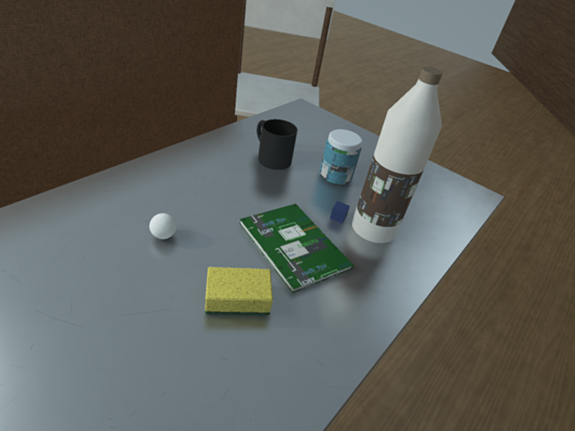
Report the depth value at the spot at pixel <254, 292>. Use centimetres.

59.2cm

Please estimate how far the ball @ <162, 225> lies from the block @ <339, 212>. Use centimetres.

32.5cm

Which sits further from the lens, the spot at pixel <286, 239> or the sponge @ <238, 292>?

the spot at pixel <286, 239>

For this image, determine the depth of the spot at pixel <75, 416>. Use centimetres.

46.5cm

